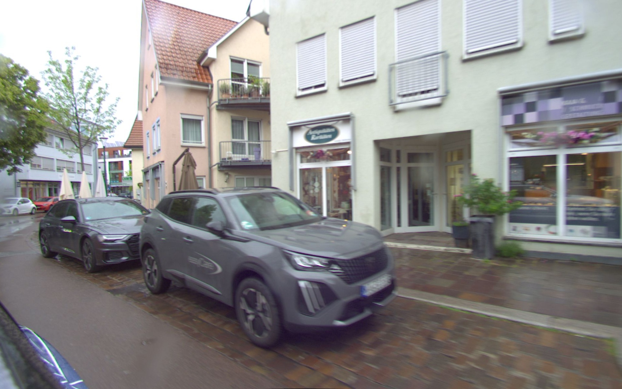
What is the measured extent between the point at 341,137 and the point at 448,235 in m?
3.77

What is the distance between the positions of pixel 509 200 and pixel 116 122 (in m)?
12.6

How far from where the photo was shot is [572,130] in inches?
213

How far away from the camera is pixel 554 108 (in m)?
5.54

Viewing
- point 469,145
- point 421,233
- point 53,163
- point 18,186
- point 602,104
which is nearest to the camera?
point 602,104

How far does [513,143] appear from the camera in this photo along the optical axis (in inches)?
238

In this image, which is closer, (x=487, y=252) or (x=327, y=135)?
(x=487, y=252)

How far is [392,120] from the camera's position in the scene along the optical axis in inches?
283

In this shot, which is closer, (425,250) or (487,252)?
(487,252)

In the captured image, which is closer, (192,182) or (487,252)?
(487,252)

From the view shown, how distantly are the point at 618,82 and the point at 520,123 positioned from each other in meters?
1.37

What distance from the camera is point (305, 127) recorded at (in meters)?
8.55

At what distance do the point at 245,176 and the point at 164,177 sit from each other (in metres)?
3.66

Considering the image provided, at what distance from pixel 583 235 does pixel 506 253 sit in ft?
3.90

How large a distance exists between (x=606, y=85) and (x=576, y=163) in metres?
7.69

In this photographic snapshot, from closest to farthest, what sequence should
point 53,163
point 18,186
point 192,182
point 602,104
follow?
point 602,104
point 192,182
point 18,186
point 53,163

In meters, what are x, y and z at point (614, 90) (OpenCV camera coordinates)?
(4.86, -1.57, 5.10)

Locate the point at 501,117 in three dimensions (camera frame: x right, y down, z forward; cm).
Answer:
(358, -135, 593)

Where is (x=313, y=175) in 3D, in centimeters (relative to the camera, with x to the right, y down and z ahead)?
(19, -46, 879)

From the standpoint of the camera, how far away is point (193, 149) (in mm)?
15022

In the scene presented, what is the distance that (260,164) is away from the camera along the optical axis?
14670 millimetres

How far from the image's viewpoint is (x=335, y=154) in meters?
8.12

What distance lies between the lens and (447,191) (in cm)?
875
